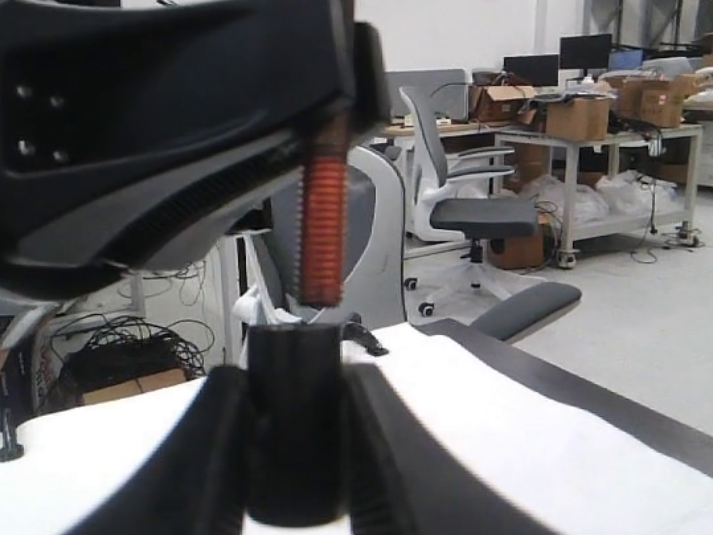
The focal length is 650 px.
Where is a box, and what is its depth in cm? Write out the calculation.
Location: (578, 121)
Opposite edges: (578, 98), (578, 141)
Apparent size = 141 - 98 = 43 px
Real size ≈ 20.0 cm
Depth = focal length * real size / apparent size = 650 * 20.0 / 43 = 302.3 cm
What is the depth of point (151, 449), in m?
0.591
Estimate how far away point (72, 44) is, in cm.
12.9
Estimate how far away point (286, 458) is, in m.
0.105
